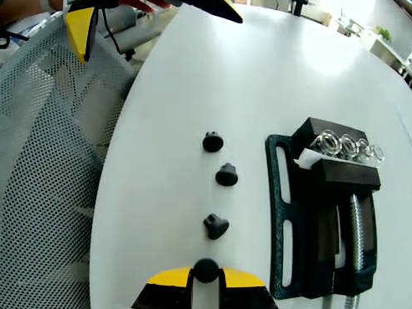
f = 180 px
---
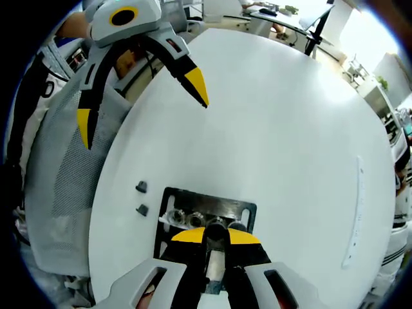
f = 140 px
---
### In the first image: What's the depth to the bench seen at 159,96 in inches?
7.9 inches

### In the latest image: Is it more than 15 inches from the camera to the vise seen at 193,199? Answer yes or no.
no

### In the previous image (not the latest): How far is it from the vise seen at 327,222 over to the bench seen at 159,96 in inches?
8.4 inches

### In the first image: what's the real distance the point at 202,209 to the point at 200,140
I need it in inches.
2.6 inches

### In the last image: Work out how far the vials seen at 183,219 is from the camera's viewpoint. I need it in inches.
5.5 inches

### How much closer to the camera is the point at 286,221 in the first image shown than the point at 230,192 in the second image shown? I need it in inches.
2.5 inches

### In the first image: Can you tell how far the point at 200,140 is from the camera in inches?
6.7 inches

